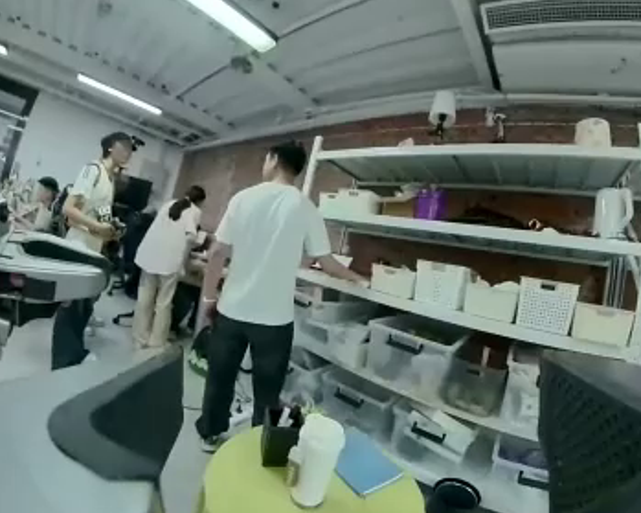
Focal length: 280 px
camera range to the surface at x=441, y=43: 161.0 cm.
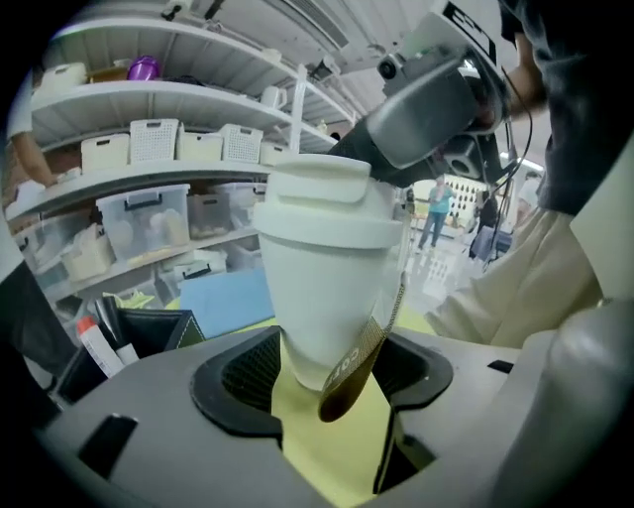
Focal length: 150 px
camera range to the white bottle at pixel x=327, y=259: 6.3 cm.
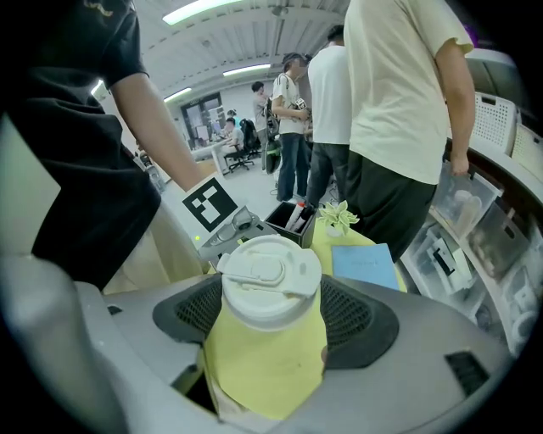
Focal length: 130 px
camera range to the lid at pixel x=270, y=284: 9.5 cm.
